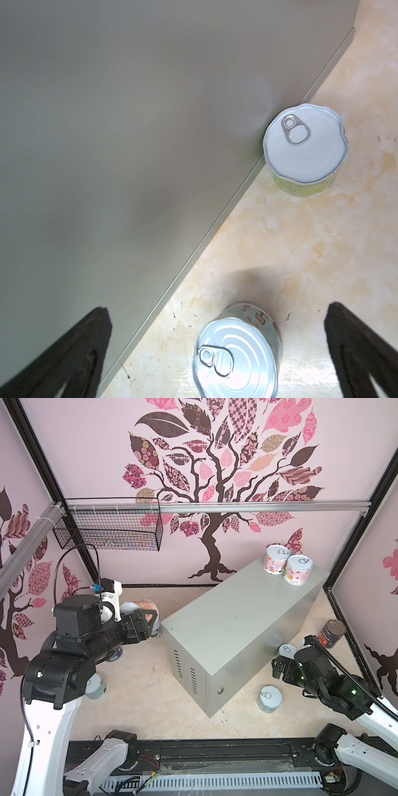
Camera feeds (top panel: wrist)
1. Gripper needs to go left or right to reach the silver-topped can at (237, 352)?
The silver-topped can at (237, 352) lies to the gripper's right.
2. Report the depth value at the silver-topped can at (237, 352). No need to be exact.
The camera is separated from the silver-topped can at (237, 352) by 190 millimetres.
3. Would the jaws have to travel up or down in the wrist-cam image to be aimed directly at the silver-topped can at (237, 352)?
In image space, the end effector points at the silver-topped can at (237, 352) after moving down.
